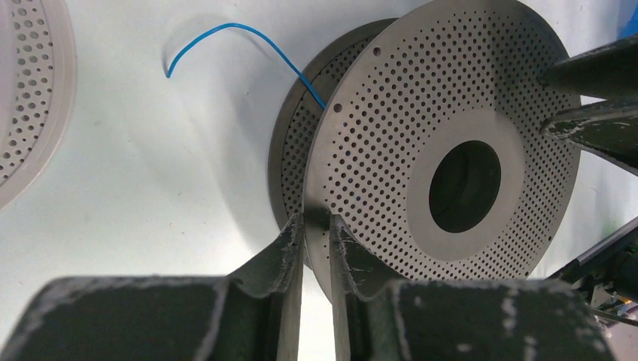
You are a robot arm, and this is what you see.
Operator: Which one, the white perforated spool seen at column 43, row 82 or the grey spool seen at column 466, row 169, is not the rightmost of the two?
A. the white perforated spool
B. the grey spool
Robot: A. the white perforated spool
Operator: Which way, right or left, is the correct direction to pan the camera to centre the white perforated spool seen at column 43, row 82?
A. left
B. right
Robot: A. left
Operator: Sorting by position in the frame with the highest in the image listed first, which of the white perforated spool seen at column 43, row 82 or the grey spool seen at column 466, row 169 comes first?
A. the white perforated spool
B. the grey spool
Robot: A. the white perforated spool
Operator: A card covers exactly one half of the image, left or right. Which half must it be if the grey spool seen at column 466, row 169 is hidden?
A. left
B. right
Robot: B. right
